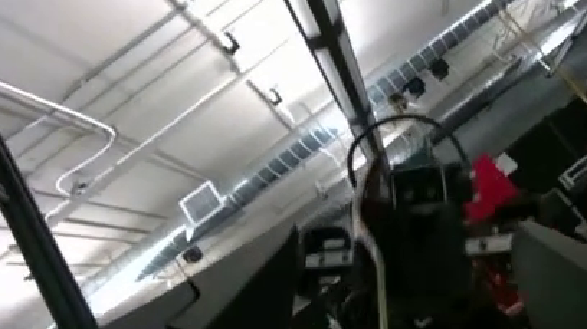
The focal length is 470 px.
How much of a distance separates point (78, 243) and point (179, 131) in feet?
4.369

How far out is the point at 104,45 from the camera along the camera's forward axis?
8.811 ft

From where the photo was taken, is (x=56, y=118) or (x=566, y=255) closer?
(x=566, y=255)

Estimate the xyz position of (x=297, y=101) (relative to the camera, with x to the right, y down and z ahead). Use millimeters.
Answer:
(45, -541, 4019)

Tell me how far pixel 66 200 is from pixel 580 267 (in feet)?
12.676

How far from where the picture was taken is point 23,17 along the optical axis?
2.339 meters

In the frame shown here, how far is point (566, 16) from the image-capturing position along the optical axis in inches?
171.82

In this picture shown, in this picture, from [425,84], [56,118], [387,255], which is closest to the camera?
[387,255]

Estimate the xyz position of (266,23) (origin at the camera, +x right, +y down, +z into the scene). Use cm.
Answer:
(-16.5, -93.6, 313.5)

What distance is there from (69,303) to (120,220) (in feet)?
11.996

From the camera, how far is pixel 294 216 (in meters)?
5.077

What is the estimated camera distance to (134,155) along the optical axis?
3544 millimetres

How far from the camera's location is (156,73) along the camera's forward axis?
119.74 inches

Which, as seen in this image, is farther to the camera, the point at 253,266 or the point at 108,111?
the point at 108,111

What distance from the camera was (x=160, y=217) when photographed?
4.419m

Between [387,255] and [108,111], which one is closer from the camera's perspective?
[387,255]

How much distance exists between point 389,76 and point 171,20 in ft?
6.474

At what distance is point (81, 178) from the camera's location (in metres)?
3.510

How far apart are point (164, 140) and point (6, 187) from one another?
2921mm

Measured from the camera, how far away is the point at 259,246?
0.091 metres

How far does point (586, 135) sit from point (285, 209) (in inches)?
120.99

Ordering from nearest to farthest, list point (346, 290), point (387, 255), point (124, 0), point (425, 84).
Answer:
point (387, 255) < point (346, 290) < point (124, 0) < point (425, 84)

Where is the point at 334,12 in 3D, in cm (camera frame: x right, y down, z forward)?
(19.1, -69.0, 209.4)
